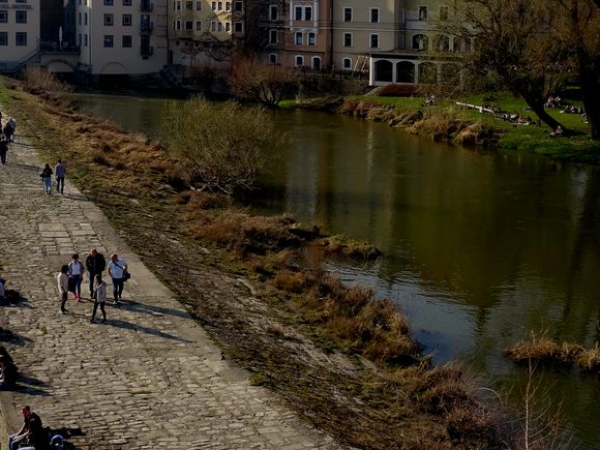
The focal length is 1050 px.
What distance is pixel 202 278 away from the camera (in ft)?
86.9

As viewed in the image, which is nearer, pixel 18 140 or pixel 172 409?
pixel 172 409

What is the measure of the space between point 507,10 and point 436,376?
3629 centimetres

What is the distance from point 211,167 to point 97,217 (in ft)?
28.4

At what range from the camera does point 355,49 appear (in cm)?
7769

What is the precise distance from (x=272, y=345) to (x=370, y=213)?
52.6 feet

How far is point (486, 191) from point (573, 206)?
3784 mm

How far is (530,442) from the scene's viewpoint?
17509 mm

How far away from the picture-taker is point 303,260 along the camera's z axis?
29.9 m

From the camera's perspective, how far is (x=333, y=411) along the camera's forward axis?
18024 millimetres

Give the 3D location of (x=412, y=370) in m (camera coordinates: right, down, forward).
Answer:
(2.21, 2.87, 20.67)

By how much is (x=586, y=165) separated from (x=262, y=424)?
3576 centimetres

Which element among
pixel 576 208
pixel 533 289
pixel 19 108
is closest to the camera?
pixel 533 289

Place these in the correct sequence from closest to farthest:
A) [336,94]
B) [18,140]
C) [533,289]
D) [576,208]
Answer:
[533,289], [576,208], [18,140], [336,94]

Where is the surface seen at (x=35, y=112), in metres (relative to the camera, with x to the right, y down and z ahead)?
(-15.10, -6.45, 59.92)

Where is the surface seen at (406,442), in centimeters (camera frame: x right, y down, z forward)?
(171, 350, 1697)

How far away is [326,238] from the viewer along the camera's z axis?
1289 inches

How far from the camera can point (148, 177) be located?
40513 millimetres

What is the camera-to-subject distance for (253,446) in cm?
1597

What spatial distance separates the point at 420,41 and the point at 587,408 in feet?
186

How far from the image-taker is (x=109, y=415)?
16961mm

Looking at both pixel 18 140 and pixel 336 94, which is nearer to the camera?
pixel 18 140

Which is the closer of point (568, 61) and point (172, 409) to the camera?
point (172, 409)
